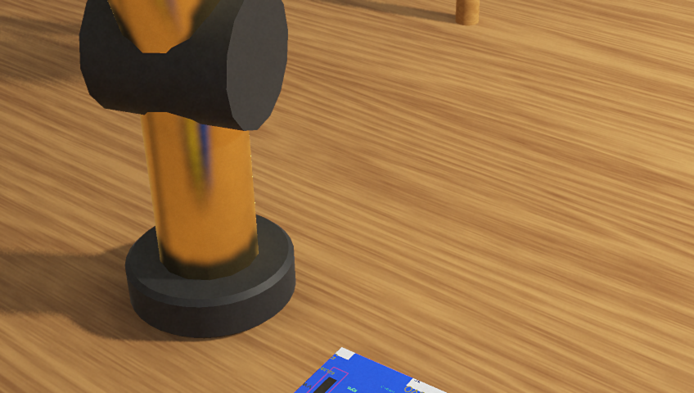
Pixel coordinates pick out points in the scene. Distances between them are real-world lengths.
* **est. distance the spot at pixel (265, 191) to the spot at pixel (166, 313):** 20.7 centimetres
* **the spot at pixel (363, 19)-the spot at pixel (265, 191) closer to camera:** the spot at pixel (265, 191)
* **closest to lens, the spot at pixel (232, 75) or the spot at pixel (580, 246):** the spot at pixel (232, 75)
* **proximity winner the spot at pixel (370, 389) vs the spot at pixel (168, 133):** the spot at pixel (370, 389)
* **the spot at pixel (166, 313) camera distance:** 71.2 centimetres
